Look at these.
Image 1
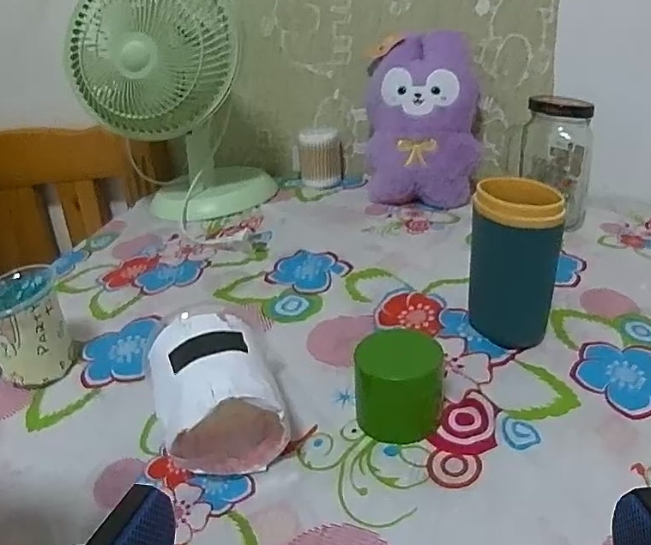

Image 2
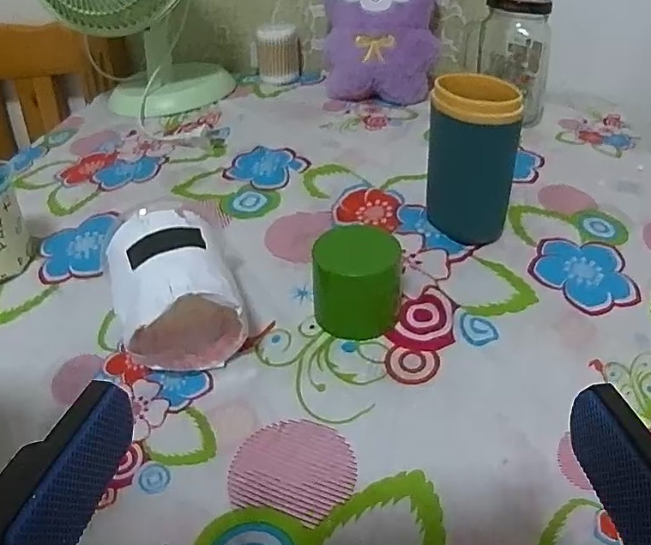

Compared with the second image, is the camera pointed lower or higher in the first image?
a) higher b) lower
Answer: a
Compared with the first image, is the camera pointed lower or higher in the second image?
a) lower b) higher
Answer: a
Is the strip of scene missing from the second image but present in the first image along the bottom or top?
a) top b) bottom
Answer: a
